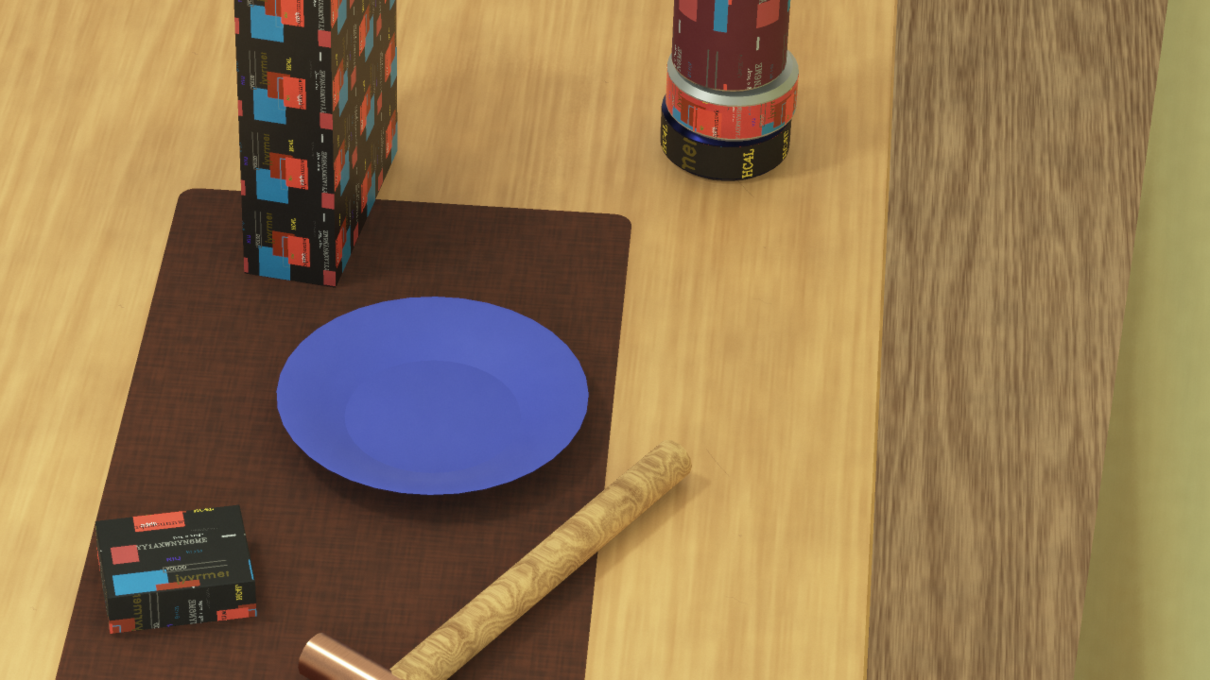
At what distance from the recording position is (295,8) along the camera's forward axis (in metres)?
2.335

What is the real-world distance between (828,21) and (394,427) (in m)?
0.529

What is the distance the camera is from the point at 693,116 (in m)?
2.529

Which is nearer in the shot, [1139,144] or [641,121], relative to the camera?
[641,121]

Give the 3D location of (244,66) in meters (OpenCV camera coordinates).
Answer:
(-0.217, -0.164, 2.370)

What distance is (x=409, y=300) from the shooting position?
2.418 meters

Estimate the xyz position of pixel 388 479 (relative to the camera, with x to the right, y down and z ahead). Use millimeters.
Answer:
(-126, 81, 2298)

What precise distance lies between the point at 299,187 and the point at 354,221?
0.239 ft

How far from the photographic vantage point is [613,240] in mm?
2507

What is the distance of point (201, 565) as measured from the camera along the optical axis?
221.5 cm

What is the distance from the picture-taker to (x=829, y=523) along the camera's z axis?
2.300 metres

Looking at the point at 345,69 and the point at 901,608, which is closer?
the point at 345,69

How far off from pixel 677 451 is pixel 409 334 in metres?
0.202

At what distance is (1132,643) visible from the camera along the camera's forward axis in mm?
2668

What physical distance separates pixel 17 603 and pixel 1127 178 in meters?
2.170

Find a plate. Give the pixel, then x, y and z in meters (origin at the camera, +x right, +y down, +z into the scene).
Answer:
(432, 395), at (-0.104, 0.033, 2.375)

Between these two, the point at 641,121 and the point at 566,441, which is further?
the point at 641,121

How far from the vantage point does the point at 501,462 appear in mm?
2322
